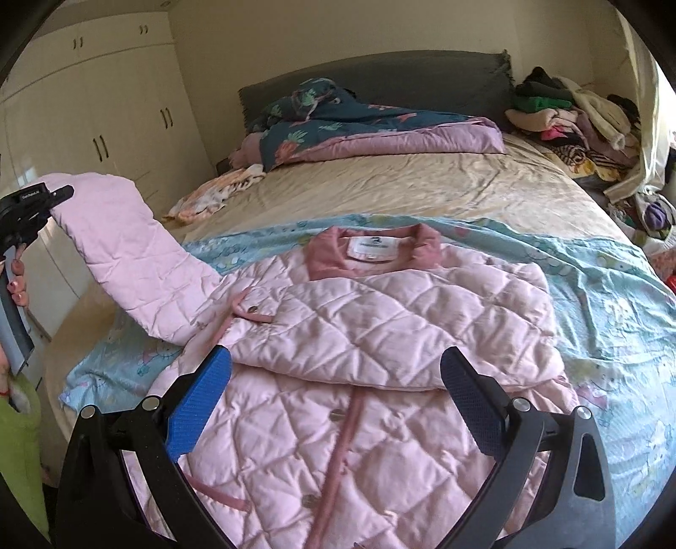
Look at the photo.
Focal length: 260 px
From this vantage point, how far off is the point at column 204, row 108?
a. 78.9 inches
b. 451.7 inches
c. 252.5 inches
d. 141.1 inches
a

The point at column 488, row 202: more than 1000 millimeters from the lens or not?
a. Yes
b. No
b

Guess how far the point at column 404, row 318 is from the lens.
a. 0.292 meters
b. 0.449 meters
a

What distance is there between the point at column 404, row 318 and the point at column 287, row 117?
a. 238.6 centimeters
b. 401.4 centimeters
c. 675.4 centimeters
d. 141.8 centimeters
d

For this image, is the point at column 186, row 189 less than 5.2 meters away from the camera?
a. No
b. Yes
b

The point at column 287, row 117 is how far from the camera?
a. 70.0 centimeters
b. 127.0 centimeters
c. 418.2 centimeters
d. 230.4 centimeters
b

